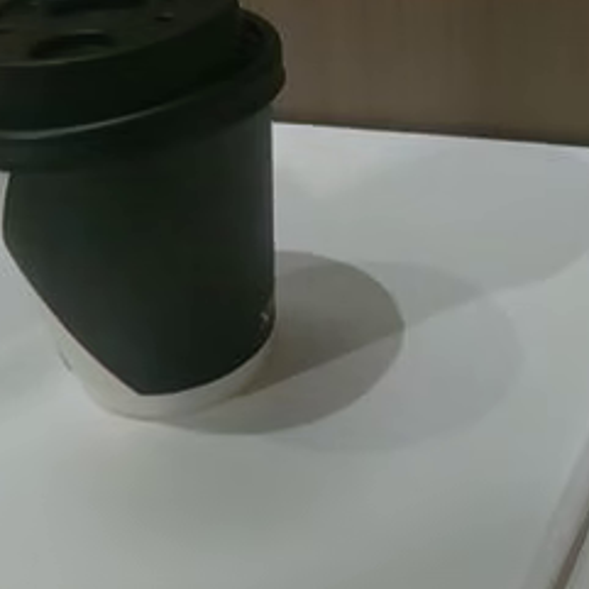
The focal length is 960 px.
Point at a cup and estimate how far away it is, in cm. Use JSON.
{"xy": [101, 89], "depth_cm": 20.6}
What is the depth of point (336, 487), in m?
0.262
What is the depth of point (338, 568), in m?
0.242
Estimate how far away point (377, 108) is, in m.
0.412
